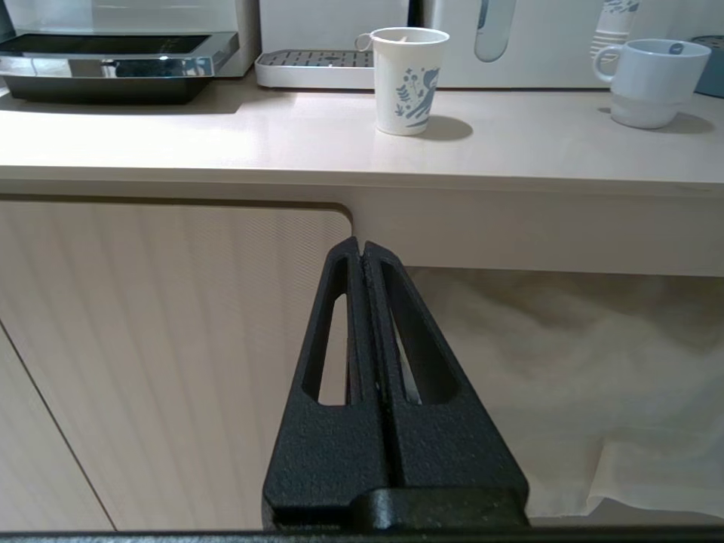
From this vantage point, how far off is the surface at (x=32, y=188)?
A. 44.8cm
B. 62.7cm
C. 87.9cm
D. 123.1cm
A.
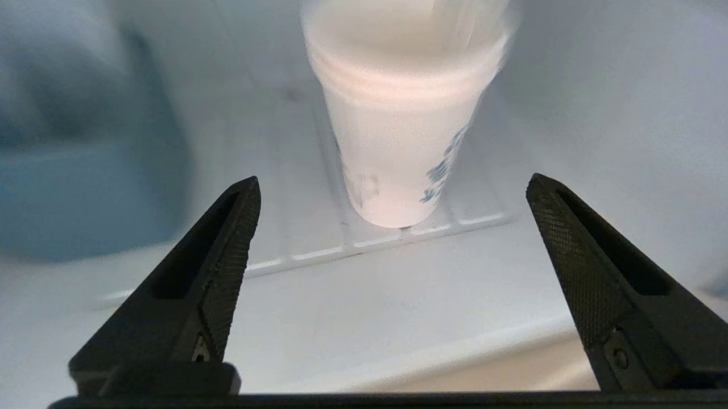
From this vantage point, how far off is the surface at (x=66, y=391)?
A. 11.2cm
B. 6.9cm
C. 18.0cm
C.
